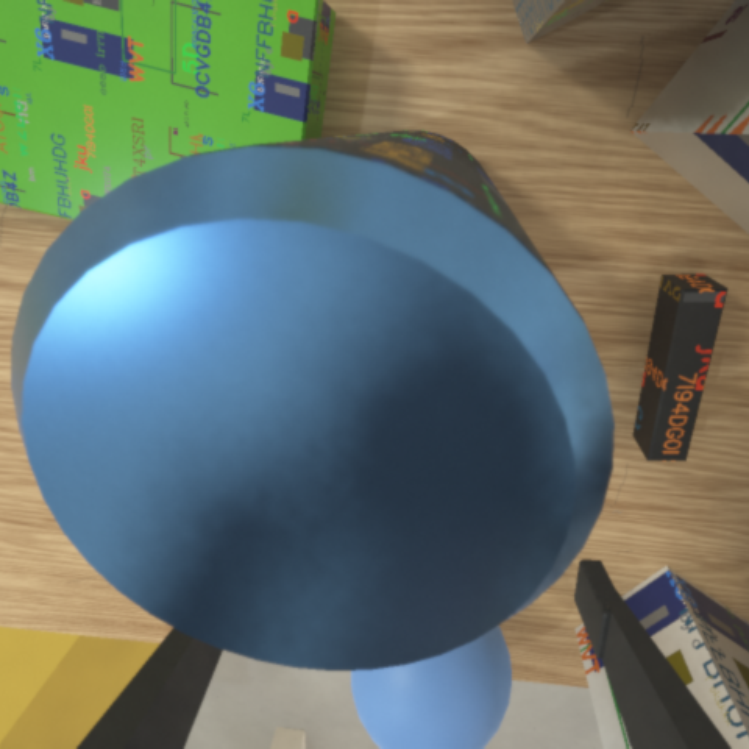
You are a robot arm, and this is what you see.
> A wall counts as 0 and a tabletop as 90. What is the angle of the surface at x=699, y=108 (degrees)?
0 deg.
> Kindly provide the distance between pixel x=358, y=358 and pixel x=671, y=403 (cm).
15.6 centimetres.
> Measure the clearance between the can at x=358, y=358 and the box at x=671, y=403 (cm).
5.6 centimetres.
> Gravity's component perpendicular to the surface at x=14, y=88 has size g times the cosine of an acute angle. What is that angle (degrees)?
0 deg.
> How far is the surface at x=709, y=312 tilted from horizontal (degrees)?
0 deg.
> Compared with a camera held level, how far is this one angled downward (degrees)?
62 deg.
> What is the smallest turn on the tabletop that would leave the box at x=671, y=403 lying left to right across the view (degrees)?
85 deg.
